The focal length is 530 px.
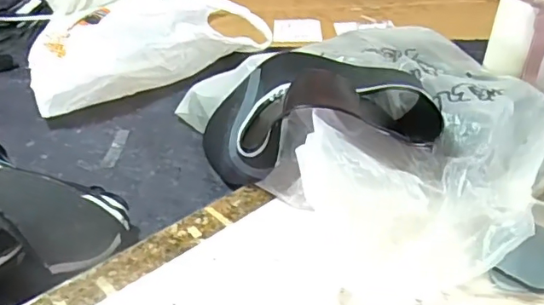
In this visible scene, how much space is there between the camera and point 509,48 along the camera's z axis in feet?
1.995

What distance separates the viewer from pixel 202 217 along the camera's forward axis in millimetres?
486

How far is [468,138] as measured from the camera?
0.481 m

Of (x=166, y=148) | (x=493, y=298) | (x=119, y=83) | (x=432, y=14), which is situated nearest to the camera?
(x=493, y=298)

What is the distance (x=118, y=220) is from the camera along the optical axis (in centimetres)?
46.6

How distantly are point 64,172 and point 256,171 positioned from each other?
0.739 ft

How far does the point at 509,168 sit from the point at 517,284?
113 mm

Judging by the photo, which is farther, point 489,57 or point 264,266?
point 489,57

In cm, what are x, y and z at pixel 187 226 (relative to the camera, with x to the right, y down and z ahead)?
(-7.7, 6.7, 47.7)

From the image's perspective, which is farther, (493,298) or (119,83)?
(119,83)

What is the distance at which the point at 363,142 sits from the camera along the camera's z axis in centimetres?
48.8

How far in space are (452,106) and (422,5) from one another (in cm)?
50.9

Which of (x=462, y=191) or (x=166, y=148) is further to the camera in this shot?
(x=166, y=148)

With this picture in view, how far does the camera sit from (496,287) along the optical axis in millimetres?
408

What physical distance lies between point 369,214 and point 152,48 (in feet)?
1.257

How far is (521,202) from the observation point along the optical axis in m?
0.438

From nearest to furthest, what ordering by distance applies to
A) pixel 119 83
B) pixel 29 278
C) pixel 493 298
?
pixel 493 298
pixel 29 278
pixel 119 83

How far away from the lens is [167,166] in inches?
22.68

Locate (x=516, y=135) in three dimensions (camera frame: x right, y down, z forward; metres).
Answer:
(0.234, -0.016, 0.503)

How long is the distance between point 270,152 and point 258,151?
0.032 meters

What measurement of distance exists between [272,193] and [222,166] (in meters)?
0.061

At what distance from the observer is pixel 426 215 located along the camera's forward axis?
0.426m

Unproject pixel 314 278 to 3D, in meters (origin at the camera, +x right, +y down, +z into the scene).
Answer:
(0.034, 0.102, 0.424)
